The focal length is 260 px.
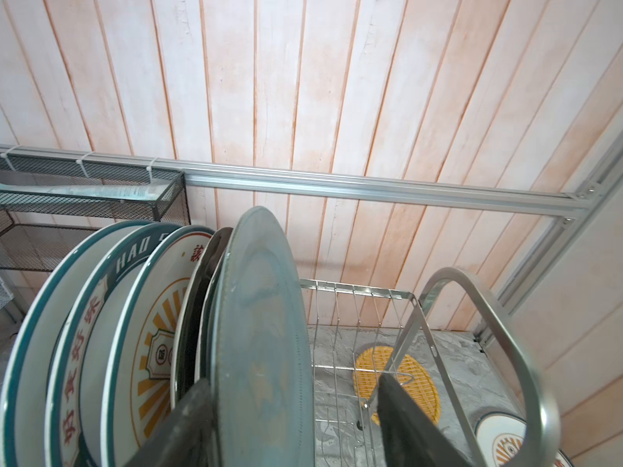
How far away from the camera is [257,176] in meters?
0.448

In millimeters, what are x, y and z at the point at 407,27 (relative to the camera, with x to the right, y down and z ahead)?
(139, -282, 403)

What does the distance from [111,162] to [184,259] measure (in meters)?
0.347

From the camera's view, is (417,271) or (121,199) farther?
(417,271)

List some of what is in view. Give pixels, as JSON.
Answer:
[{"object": "grey-blue plate", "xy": [260, 315]}]

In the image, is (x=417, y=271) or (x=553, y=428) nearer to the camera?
(x=553, y=428)

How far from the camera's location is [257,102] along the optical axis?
17.04 inches

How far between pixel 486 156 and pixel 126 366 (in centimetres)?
59.8

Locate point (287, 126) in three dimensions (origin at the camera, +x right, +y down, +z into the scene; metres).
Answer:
(-0.044, -0.172, 0.457)

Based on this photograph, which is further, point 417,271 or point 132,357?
point 417,271

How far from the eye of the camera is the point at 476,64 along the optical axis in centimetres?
43.4

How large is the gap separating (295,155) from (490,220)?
17.20 inches

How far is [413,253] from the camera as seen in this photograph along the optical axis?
619 millimetres

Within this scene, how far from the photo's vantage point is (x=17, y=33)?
0.351 metres

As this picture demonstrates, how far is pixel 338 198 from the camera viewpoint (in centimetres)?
53.4

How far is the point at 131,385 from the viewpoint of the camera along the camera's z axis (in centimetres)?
12.8

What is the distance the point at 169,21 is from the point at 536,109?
23.37 inches

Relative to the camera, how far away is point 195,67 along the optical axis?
40.0 cm
